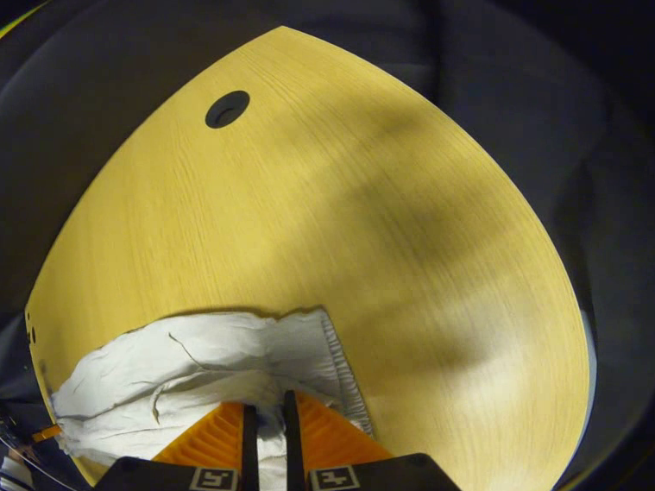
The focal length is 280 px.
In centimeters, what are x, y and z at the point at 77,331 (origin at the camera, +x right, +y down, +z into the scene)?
(-37.3, 14.2, 27.2)

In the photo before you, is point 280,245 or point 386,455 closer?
point 386,455

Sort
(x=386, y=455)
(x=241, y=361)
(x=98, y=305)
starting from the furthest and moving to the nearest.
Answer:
1. (x=98, y=305)
2. (x=241, y=361)
3. (x=386, y=455)

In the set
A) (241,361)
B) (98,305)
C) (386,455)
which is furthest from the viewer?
(98,305)

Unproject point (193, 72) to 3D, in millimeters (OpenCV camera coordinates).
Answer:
(-169, -301, 299)

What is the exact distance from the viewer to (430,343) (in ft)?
0.484

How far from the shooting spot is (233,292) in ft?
0.649

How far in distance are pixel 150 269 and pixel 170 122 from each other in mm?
228

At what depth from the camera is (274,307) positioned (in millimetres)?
184

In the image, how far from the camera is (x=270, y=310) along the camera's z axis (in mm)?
185

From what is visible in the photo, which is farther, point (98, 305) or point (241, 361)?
point (98, 305)

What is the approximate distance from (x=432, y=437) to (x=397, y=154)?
21.3cm

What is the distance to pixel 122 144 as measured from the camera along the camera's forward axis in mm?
331

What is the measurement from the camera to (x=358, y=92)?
0.209 m

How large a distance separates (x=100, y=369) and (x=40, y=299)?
412 mm

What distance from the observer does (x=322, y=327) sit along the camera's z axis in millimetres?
166

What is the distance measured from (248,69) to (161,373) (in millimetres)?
392

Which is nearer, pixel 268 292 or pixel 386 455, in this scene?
pixel 386 455

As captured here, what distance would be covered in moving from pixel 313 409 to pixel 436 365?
8.1cm

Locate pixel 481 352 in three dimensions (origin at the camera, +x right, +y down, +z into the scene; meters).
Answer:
(0.096, 0.066, 0.136)

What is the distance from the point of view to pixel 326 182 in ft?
0.651

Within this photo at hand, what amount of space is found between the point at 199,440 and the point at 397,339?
0.123 metres

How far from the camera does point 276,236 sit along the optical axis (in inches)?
7.86
